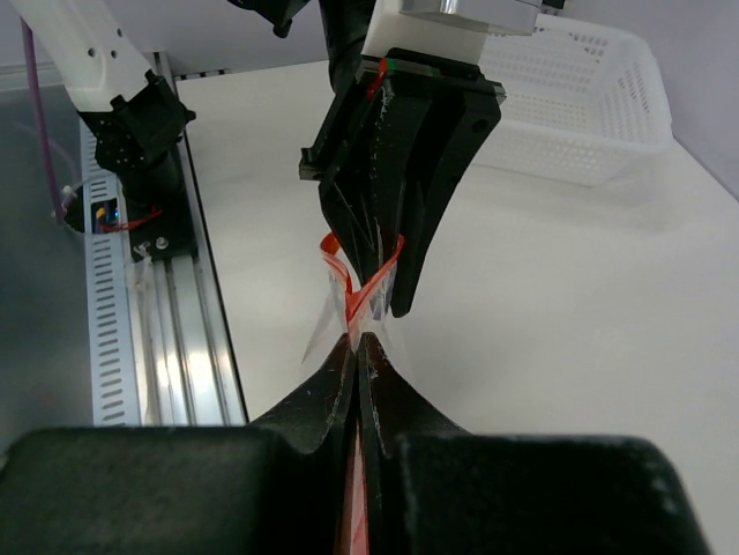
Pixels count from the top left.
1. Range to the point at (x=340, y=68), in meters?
The camera is 0.245 m from the point at (x=340, y=68).
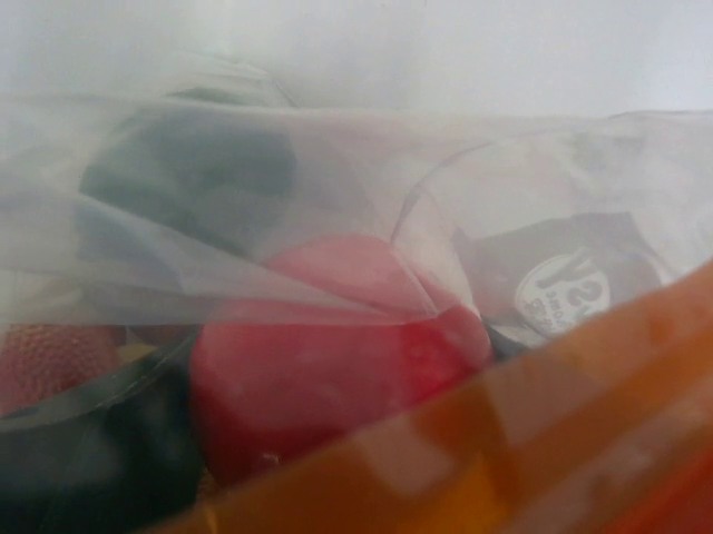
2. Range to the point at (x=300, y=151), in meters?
The camera is 0.211 m from the point at (x=300, y=151).
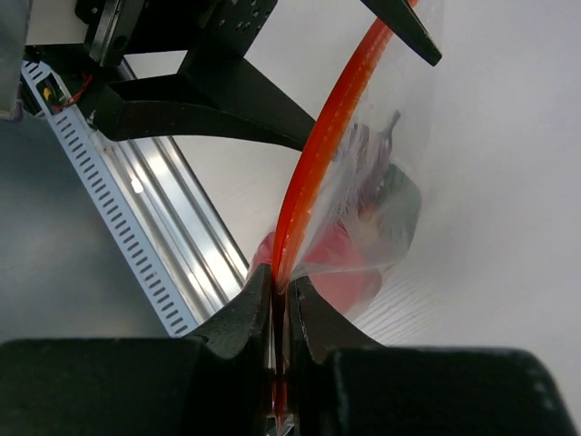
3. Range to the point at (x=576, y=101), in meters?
The camera is 0.383 m from the point at (x=576, y=101).
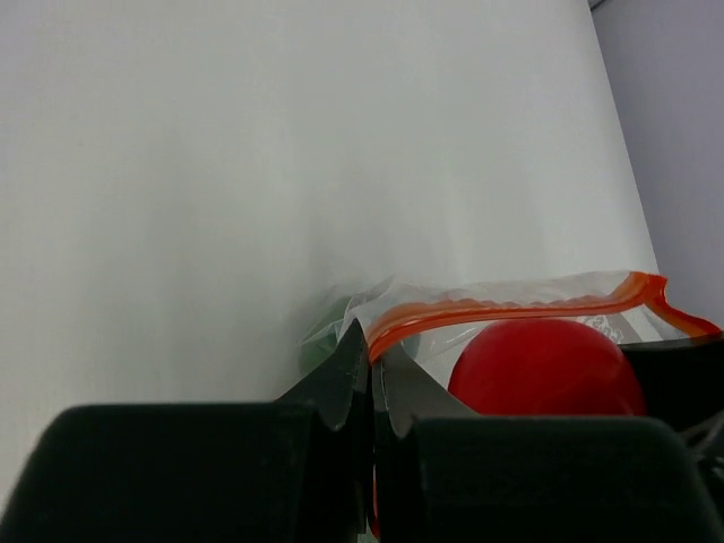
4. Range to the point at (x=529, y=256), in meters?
The camera is 0.453 m from the point at (x=529, y=256).
